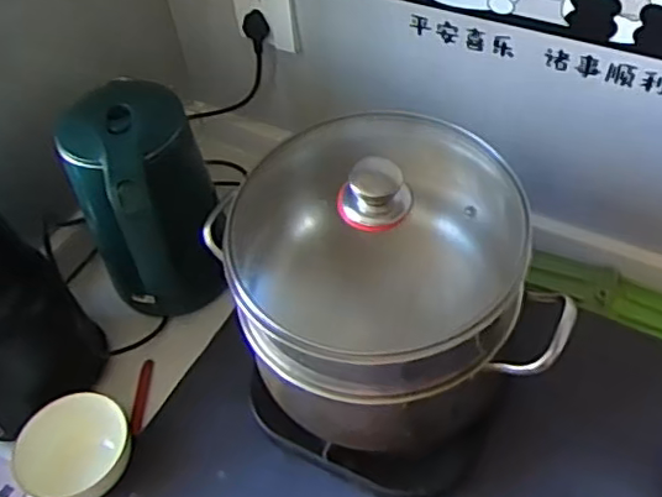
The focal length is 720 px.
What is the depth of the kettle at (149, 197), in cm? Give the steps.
Edges: (105, 83), (192, 313)
True size ≈ 27.6 cm
Apparent size = √((192 − 105)² + (313 − 83)²) = 246 px
Distance = focal length × true size ÷ apparent size = 720 × 27.6 ÷ 246 = 80.8 cm
